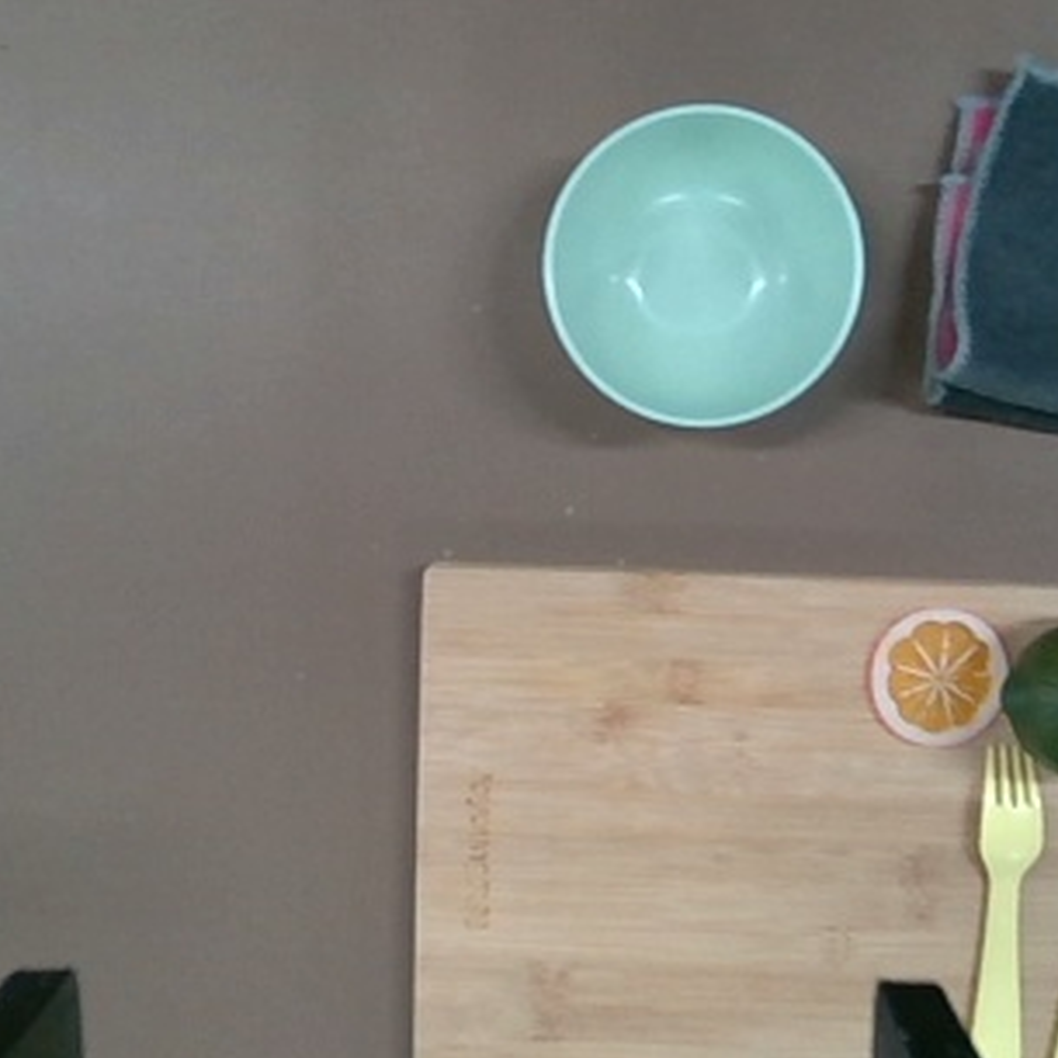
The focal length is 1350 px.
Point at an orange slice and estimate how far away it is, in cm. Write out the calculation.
Position in the image: (941, 664)
Endpoints: (938, 612), (938, 744)
Size in the image = 744 - 612 = 132 px
True size ≈ 5.5 cm
Depth = focal length · true size / size in the image = 1350 · 5.5 / 132 = 56.2 cm
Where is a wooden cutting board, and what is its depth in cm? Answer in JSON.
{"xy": [681, 848], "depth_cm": 56.6}
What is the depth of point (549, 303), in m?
0.506
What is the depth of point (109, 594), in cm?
57.8
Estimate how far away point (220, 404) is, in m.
0.569
